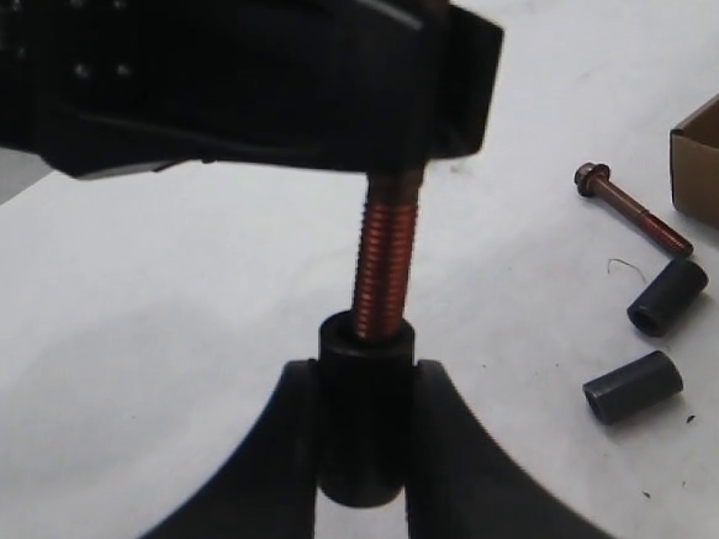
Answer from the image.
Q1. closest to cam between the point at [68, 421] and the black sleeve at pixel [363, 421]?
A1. black sleeve at pixel [363, 421]

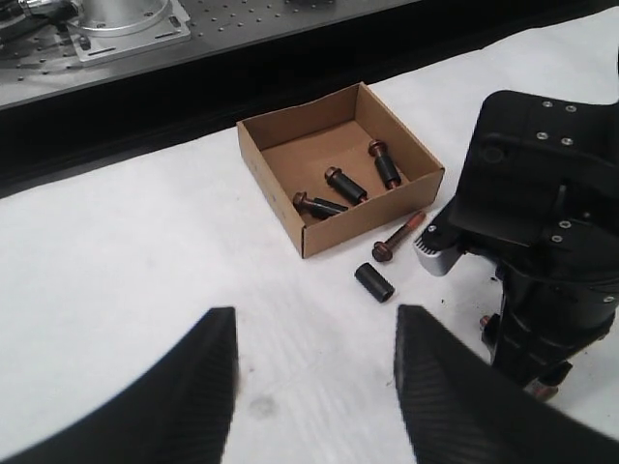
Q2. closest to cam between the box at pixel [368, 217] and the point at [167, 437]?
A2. point at [167, 437]

